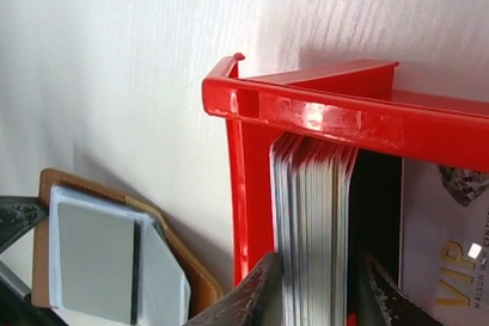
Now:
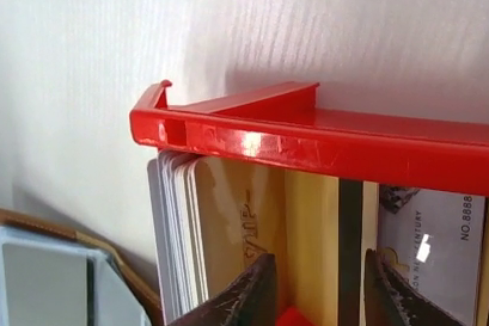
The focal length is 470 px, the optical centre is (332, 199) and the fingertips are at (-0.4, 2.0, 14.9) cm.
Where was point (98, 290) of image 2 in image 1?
[143, 253]
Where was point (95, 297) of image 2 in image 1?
[140, 260]
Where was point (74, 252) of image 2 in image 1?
[123, 215]
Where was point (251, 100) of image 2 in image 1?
[327, 75]
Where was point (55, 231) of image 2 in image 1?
[106, 193]
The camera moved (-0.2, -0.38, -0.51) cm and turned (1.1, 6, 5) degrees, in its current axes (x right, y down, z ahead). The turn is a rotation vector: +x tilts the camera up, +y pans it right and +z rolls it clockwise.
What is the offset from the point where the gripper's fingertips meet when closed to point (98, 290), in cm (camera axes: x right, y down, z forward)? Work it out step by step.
Same point in image 1: (143, 253)
Lens distortion: small
With the camera's turn undone = (143, 253) rotated by (-1.1, -6, -5) degrees = (89, 284)
Shift in x = 89 − 98 = -9 px, too small to triangulate
Estimated depth ≈ 27.8 cm
Right of the camera ≈ -14.0 cm
Down from the camera ≈ 5.4 cm
From the fingertips = (right, down, depth) − fingertips = (-14.0, 5.4, 27.8) − (-0.4, 2.0, 14.9) = (-13.6, 3.4, 12.9) cm
Would the fingertips close on that exact spot? no
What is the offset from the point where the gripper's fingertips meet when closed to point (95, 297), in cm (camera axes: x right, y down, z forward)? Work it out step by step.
Same point in image 1: (140, 260)
Lens distortion: small
With the camera's turn undone = (140, 260) rotated by (-1.1, -6, -5) degrees = (86, 292)
Shift in x = 86 − 95 = -9 px, too small to triangulate
Estimated depth ≈ 28.0 cm
Right of the camera ≈ -14.3 cm
Down from the camera ≈ 5.9 cm
From the fingertips = (right, down, depth) − fingertips = (-14.3, 5.9, 28.0) − (-0.4, 2.0, 14.9) = (-13.9, 3.9, 13.1) cm
Would the fingertips close on that exact spot? no
